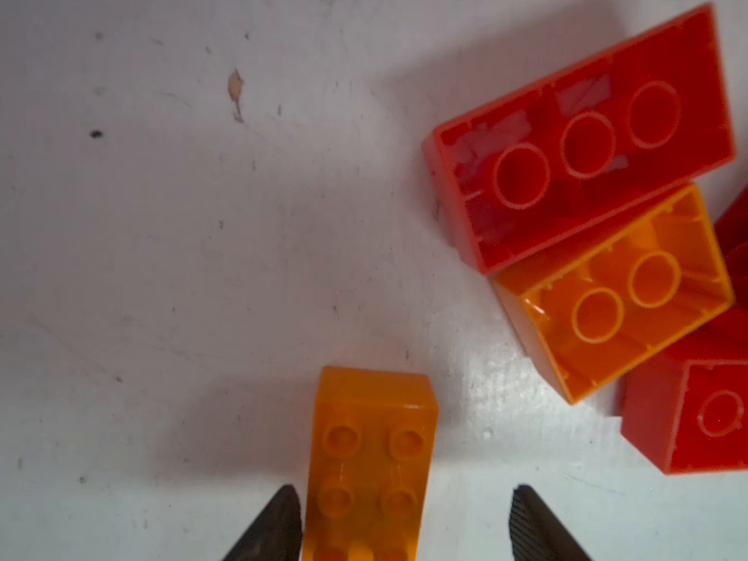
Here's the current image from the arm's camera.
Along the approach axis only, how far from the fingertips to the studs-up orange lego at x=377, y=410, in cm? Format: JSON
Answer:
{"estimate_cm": 1.0}
